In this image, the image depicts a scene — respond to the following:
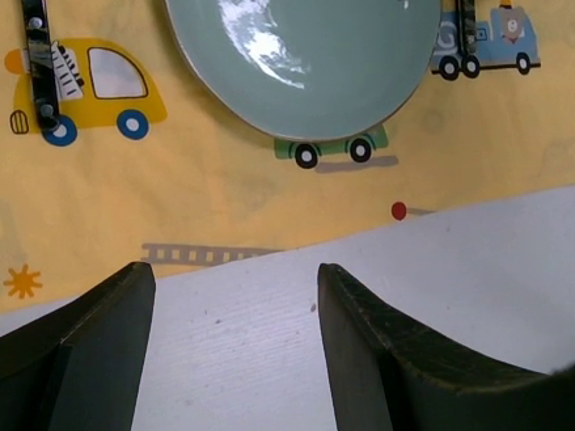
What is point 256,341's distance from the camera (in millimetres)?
349

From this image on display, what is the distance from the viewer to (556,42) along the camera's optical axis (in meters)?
0.444

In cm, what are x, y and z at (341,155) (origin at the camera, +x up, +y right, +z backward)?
(4.2, 3.7, -36.4)

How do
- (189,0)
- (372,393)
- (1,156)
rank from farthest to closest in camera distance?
(189,0), (1,156), (372,393)

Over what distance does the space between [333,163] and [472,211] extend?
13.5cm

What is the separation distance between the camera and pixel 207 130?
31.9 centimetres

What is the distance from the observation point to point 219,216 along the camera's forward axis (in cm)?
32.8

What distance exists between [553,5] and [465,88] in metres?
0.117

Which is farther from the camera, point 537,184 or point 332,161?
point 537,184

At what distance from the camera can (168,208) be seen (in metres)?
0.313

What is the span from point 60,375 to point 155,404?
26.7 cm

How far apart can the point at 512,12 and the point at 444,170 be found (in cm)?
14.1

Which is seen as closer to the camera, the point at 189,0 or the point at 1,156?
the point at 1,156

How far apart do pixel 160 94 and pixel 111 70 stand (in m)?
0.031

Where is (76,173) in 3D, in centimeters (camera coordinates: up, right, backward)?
(2.4, -12.2, -28.8)

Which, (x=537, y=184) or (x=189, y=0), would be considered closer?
(x=189, y=0)

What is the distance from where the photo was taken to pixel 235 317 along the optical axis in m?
0.340

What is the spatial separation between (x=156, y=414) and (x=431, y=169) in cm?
26.4

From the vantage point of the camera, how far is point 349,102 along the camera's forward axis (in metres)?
0.348

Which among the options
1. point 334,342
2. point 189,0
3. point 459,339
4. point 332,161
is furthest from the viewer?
point 459,339

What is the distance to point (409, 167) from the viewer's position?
39.0 centimetres

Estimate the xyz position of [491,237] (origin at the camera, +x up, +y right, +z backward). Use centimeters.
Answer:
(-1.8, 16.8, -43.4)

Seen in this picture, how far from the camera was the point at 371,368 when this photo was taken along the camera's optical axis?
8.5 centimetres
